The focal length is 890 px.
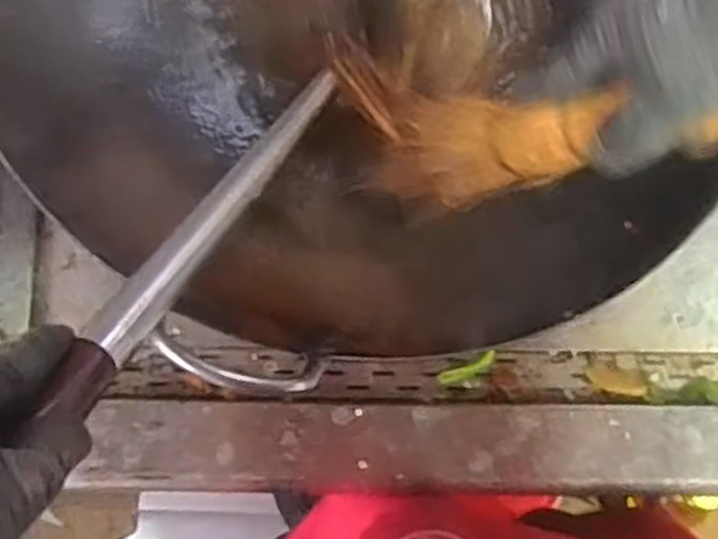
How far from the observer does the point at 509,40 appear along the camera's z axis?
609 millimetres

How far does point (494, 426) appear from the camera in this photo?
2.086 feet

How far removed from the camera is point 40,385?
322mm

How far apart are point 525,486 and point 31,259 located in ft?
1.248

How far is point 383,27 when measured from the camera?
23.55 inches

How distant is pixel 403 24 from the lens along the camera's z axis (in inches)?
23.63

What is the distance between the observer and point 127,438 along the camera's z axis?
0.606 metres

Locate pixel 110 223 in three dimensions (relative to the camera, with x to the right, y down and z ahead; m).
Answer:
(-0.131, -0.025, 0.456)

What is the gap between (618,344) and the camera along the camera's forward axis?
0.679 meters

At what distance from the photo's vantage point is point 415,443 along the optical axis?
0.627 metres

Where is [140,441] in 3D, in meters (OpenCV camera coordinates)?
(-0.150, 0.114, 0.607)

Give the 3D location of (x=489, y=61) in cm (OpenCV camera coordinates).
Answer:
(8.9, -14.5, 60.8)

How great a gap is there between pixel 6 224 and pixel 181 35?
0.185m

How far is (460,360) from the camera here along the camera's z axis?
2.201 ft
